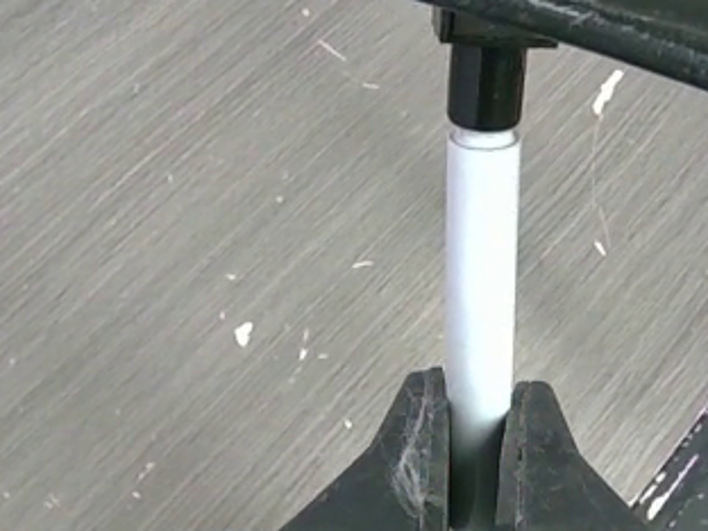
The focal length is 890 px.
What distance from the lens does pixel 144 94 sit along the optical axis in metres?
0.443

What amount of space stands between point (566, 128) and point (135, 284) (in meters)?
0.232

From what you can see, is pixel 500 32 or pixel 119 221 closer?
pixel 500 32

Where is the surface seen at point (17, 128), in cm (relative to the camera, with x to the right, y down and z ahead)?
(-15.2, -6.2, 43.1)

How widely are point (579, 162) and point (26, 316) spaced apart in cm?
27.8

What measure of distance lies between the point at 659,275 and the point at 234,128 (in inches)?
8.97

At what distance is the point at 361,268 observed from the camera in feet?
1.418

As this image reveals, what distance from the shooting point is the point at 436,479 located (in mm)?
97

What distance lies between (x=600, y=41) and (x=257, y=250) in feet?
1.151

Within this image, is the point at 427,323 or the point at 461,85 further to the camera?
the point at 427,323

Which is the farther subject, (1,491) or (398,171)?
(398,171)

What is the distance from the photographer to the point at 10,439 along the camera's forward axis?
0.392 meters

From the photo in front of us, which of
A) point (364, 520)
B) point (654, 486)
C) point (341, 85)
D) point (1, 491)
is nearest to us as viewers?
point (364, 520)

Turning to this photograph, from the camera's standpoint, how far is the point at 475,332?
114 millimetres

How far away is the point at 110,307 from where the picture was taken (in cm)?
41.3

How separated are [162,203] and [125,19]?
9.6 cm

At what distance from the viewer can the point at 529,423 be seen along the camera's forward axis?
0.115m

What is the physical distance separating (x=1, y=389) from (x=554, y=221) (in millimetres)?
268

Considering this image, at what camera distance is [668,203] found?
1.521ft

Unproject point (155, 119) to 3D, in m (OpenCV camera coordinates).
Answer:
(-0.093, -0.069, 0.440)

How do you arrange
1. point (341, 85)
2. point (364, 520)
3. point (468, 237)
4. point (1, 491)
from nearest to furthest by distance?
point (364, 520) → point (468, 237) → point (1, 491) → point (341, 85)

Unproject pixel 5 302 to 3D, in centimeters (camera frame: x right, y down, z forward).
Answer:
(-14.9, 1.7, 40.8)

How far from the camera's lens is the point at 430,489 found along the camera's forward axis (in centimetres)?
9.5
